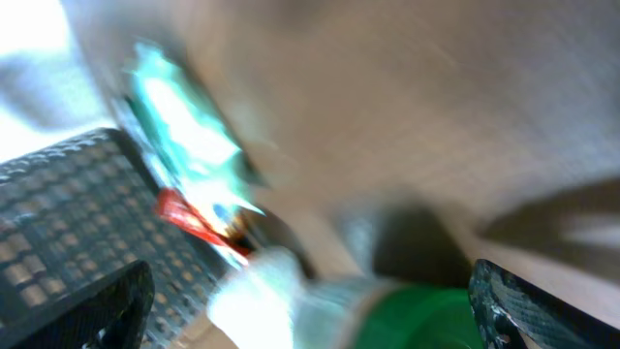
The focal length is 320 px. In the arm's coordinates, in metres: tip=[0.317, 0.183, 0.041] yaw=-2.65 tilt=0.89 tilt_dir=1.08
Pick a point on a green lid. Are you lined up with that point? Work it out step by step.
Green lid: at (420, 319)
Spot straight below the gripper: (405, 194)
Error right in the image ~ 0.029 m
Error up in the image ~ -0.013 m
Image right, in the arm's axes = (cos(yaw), sin(yaw)) = (cos(-2.65), sin(-2.65)) = (-0.882, -0.472)
Image up, in the arm's axes = (-sin(yaw), cos(yaw)) = (0.472, -0.882)
Move = error right * image right + error up * image up = 0.029 * (-0.882, -0.472) + (-0.013) * (0.472, -0.882) = (-0.032, -0.002) m
Goal = tip + move = (0.317, 0.183) + (-0.032, -0.002) = (0.285, 0.181) m
Distance to move = sqrt((-0.032)**2 + (-0.002)**2) = 0.032 m
Lined up (within 0.02 m)? 0.032 >= 0.02, so no
